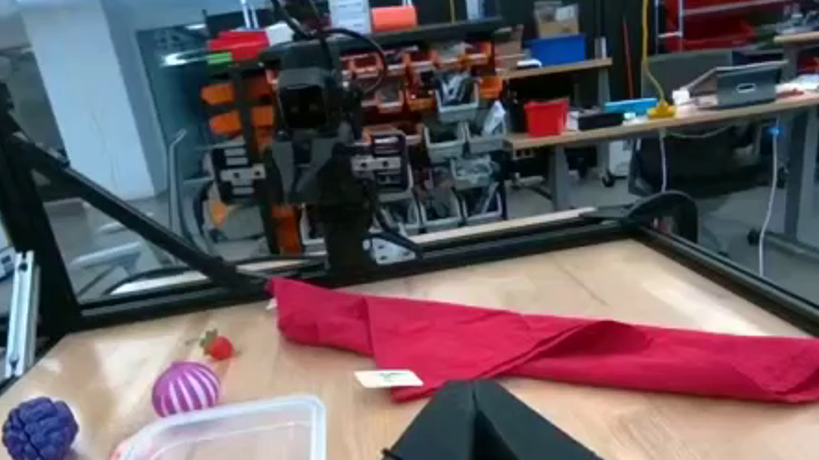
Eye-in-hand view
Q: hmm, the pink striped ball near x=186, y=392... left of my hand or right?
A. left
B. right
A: A.
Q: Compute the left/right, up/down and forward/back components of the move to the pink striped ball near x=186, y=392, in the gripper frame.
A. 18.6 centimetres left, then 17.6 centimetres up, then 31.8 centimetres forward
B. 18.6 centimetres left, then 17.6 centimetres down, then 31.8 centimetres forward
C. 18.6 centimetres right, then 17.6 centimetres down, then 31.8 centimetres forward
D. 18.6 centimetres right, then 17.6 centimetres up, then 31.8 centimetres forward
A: B.
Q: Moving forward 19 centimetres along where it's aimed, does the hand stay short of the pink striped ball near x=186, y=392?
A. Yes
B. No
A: A.
